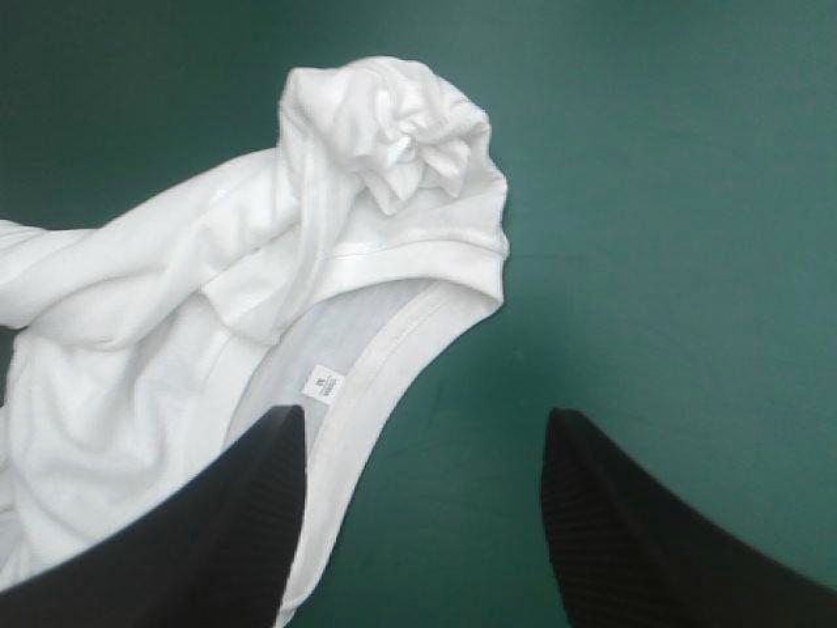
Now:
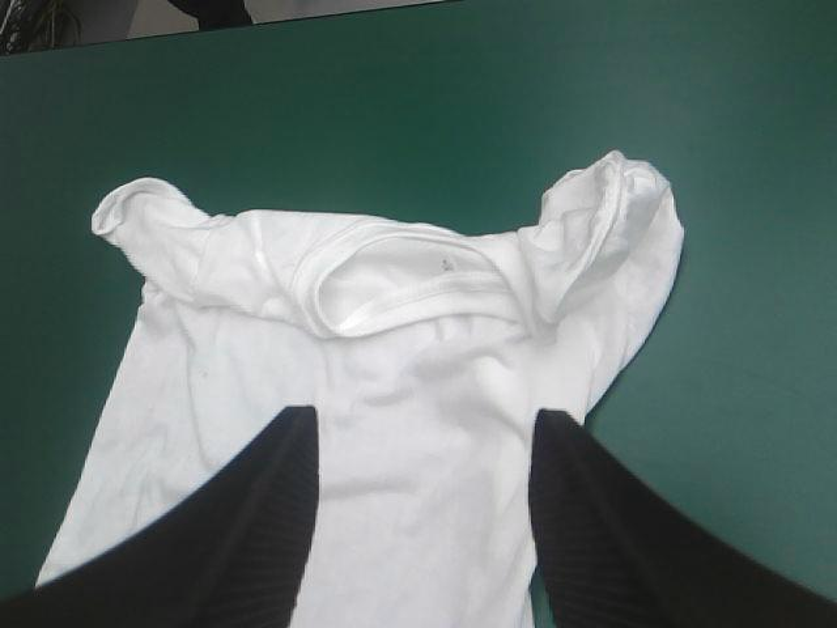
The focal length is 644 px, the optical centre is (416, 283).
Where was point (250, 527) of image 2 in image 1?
on the gripper
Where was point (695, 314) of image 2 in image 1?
[624, 60]
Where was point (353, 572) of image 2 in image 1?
[224, 425]
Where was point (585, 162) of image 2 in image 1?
out of view
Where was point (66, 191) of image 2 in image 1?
out of view
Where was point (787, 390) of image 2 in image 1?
[732, 142]
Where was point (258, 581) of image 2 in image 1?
on the gripper
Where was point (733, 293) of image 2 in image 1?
[669, 29]
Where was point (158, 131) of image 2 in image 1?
out of view
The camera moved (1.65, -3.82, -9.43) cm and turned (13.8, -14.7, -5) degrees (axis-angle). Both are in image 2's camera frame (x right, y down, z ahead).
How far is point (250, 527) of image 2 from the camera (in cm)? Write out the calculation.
Match in image 1: it moves with the camera, so can't triangulate
Estimated depth ≈ 8.0 cm
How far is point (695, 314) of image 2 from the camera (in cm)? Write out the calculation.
Match in image 1: (624, 60)
Lens distortion: small
Corrected for the turn = (624, 60) rotated by (-13.8, 14.7, 5) degrees = (825, 234)
Disparity in x = 825 - 695 = 130 px
Pixels from centre = 825 - 416 = 409 px
Depth = (focal length * move right - pixels from centre * move ahead) / disparity = (644 * 1.65 - 409 * (-9.43)) / 130 = (1062.6 - (-3856.87)) / 130 = 4919.47 / 130 = 37.8 cm
